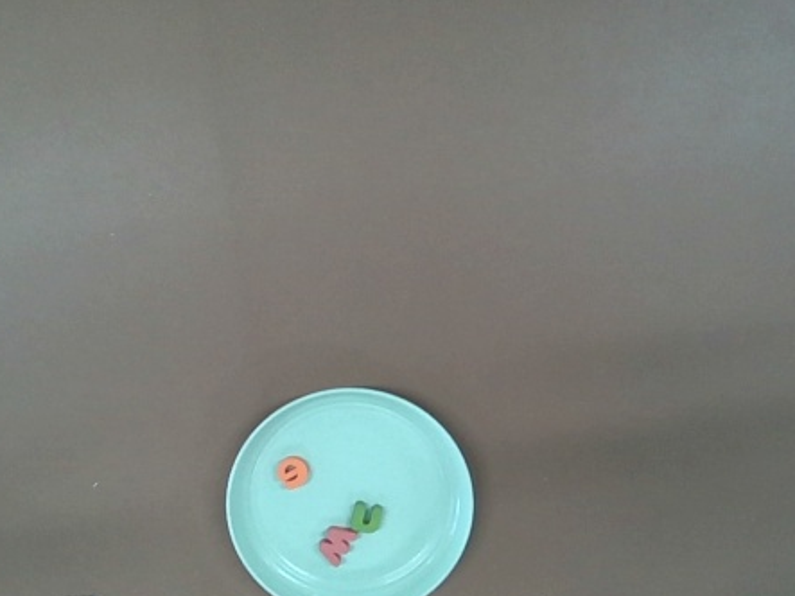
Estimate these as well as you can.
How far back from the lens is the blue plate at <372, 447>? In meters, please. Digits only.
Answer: 0.567
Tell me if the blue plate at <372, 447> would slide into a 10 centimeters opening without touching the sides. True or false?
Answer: false
